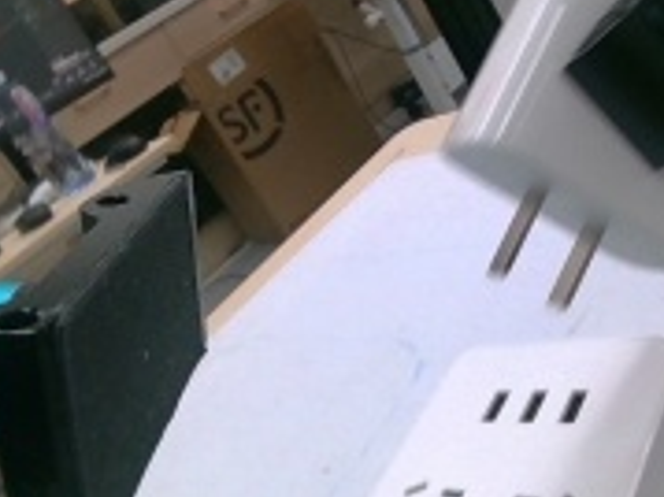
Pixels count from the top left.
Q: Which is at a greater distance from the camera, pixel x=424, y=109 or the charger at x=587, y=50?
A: Pixel x=424, y=109 is further.
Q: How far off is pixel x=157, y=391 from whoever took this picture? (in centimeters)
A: The depth is 9.3cm.
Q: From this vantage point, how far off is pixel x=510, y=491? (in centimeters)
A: 21.9cm from the camera.
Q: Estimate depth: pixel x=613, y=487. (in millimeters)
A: It's roughly 200mm from the lens.
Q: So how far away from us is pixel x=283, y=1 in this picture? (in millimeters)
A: Around 2727mm.
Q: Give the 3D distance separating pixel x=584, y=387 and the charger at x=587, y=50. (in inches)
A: Approximately 5.6in.
